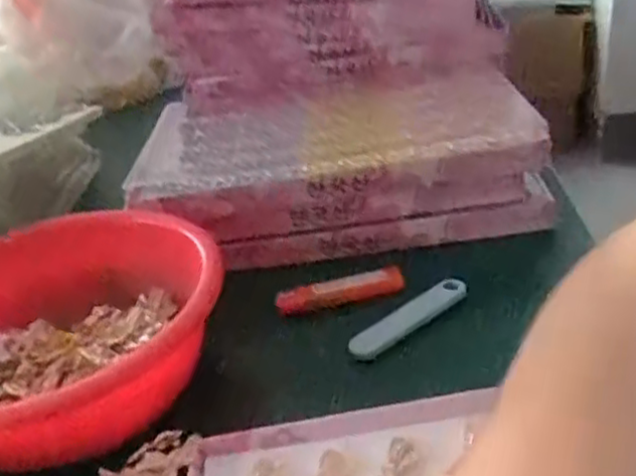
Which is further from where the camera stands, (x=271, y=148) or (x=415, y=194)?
(x=271, y=148)

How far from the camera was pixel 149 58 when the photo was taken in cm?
89.1

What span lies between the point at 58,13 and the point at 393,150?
2.095 ft

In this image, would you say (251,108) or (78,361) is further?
(251,108)

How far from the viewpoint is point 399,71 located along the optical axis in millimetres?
647

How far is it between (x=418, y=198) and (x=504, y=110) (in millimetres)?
144

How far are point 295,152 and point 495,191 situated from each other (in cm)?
15.6

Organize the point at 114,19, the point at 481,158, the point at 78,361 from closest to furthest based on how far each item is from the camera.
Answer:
the point at 78,361 < the point at 481,158 < the point at 114,19

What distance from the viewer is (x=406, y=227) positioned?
50.7cm

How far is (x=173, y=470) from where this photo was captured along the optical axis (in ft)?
1.125

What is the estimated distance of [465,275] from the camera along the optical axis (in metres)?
0.517

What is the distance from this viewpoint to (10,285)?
1.587 ft

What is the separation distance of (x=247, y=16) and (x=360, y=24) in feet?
0.327

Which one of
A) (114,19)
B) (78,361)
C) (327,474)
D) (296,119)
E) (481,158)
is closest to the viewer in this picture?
(327,474)

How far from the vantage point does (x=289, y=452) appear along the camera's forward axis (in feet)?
1.111

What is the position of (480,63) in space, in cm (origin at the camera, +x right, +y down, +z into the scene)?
(14.4, -15.4, 63.8)

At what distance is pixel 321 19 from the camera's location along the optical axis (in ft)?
2.055

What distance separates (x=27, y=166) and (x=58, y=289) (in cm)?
16.4

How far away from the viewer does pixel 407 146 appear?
1.747ft

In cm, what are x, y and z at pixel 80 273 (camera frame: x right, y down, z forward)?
(-16.0, 2.4, 48.6)

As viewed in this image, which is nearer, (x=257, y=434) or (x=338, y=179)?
(x=257, y=434)

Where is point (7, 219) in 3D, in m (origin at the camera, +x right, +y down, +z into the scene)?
(-0.251, -0.015, 0.584)

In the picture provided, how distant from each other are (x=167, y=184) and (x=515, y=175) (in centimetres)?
24.2
